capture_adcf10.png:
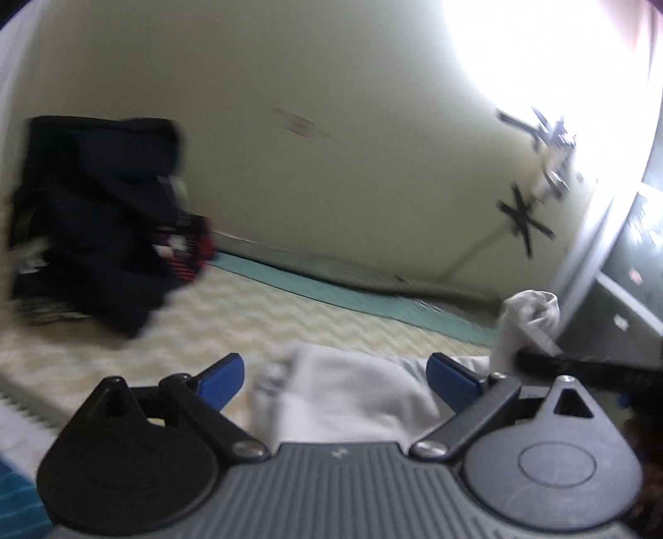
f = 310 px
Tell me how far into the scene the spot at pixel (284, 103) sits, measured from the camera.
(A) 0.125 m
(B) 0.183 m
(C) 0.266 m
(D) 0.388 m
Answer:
(D)
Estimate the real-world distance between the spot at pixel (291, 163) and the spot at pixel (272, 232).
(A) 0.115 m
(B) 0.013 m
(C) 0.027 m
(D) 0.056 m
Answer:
(A)
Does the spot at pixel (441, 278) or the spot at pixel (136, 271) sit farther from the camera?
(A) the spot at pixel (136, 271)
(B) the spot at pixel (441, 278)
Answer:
(B)
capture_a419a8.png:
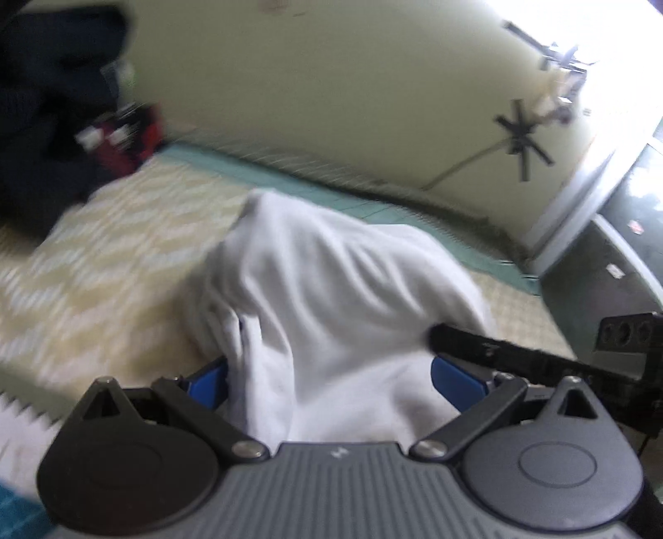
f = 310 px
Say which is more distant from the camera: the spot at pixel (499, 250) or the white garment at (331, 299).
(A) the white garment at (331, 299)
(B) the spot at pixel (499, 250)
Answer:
(B)
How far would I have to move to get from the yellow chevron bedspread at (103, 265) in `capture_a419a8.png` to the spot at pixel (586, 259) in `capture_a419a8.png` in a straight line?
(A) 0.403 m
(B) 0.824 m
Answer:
(B)
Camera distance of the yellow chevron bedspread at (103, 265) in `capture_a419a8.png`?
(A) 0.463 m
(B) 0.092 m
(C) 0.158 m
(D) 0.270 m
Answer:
(C)
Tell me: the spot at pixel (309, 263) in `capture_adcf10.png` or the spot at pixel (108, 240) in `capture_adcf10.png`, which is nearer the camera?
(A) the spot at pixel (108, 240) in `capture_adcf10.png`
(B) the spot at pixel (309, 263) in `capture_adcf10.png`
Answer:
(A)
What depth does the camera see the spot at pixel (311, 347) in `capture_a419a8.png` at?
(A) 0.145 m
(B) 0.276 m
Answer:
(A)
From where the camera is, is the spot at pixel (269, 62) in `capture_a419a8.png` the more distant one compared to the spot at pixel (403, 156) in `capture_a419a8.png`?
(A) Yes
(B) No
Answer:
(B)
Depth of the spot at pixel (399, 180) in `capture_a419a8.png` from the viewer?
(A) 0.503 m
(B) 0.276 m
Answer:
(A)
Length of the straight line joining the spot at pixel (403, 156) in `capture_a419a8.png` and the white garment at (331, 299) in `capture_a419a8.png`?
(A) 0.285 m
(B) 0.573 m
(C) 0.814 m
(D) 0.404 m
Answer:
(D)
